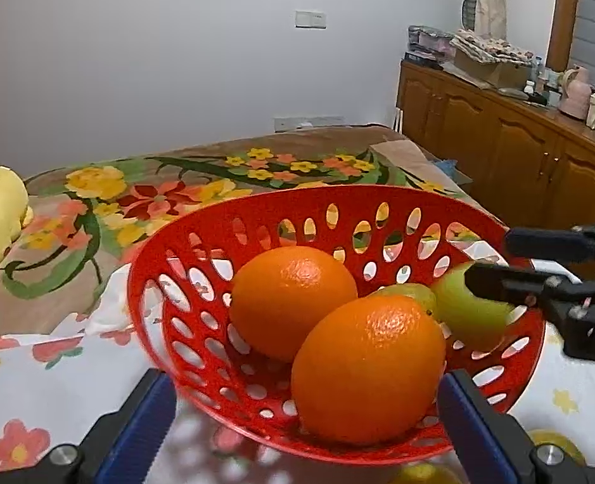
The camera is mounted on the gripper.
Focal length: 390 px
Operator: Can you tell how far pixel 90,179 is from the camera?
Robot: 107.7 centimetres
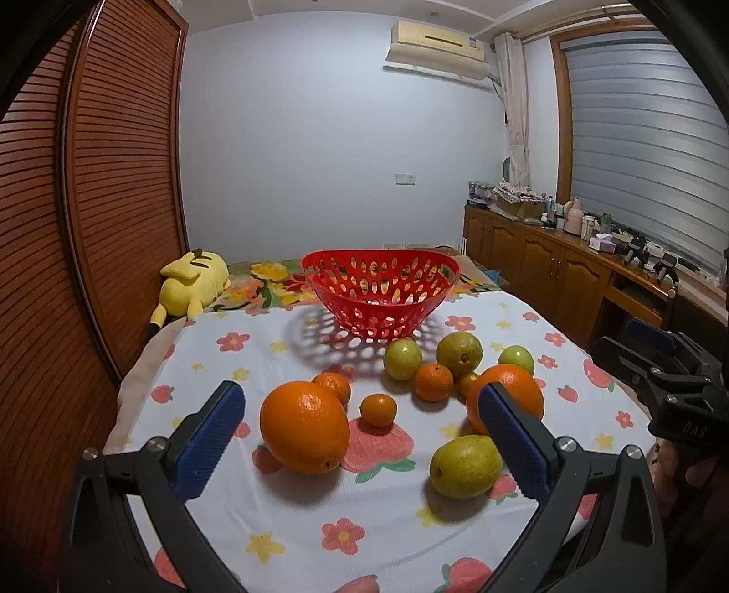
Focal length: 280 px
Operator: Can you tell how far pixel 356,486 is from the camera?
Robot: 21.1 centimetres
